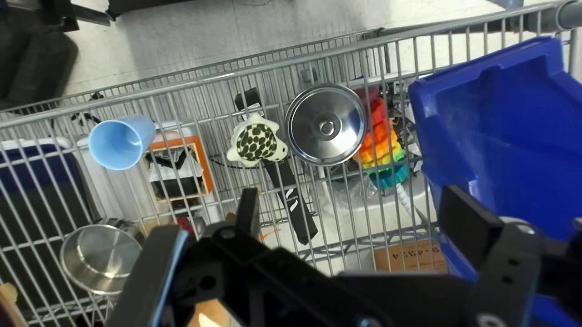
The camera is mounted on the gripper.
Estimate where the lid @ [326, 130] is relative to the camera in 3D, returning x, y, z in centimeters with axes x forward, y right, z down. (37.7, 3.9, -3.9)
